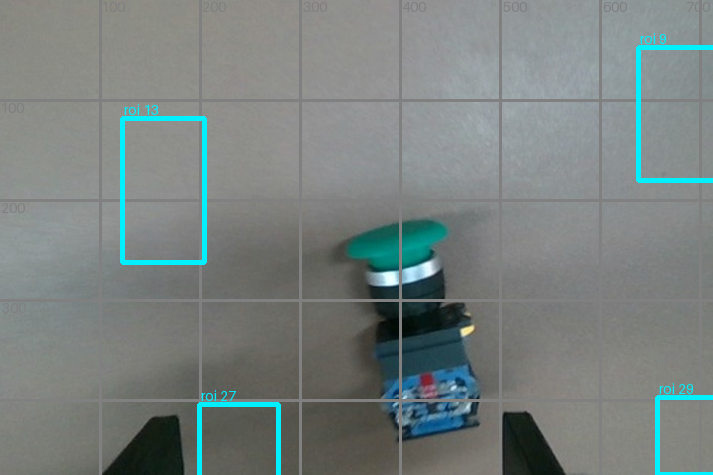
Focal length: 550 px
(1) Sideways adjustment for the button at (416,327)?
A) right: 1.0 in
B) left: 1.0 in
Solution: A)
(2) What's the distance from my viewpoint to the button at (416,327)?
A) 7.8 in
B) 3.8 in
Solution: A)
